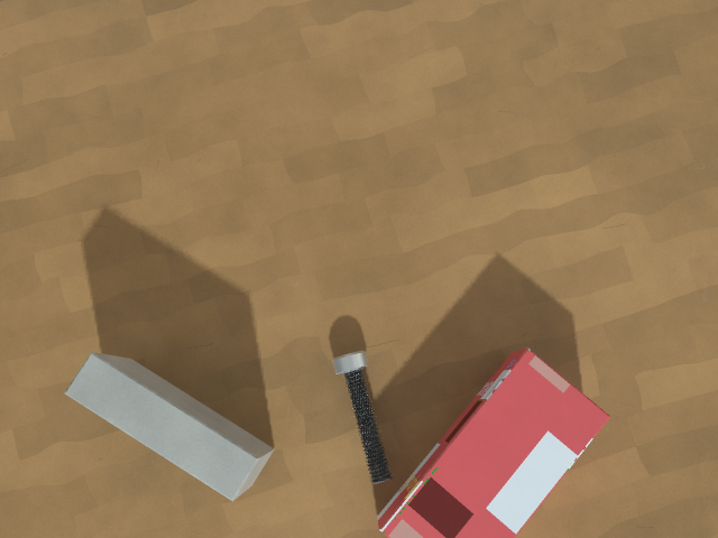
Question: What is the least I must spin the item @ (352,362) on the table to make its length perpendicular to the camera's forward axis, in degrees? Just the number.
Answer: 75

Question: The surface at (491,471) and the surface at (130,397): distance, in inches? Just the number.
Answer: 6.8

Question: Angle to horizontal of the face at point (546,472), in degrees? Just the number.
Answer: 0

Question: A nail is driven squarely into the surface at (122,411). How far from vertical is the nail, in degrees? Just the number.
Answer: 0

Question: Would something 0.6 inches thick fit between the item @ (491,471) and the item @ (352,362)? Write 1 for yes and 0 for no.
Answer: 0

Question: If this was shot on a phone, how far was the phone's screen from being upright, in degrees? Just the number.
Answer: 81

